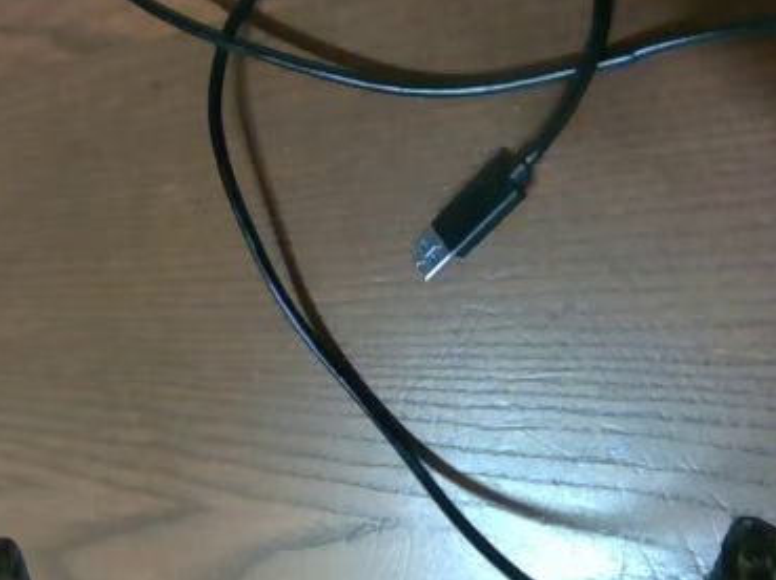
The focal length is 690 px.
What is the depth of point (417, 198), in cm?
21.6
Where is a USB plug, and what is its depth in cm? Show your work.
Location: (488, 198)
Opposite edges: (416, 271), (524, 162)
Span in pixels = √((524 − 416)² + (271 − 162)²) = 153 px
Actual span ≈ 4.5 cm
Distance from the camera = focal length × actual span ÷ span in pixels = 690 × 4.5 ÷ 153 = 20.3 cm
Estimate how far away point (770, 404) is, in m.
0.188
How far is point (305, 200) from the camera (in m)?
0.232
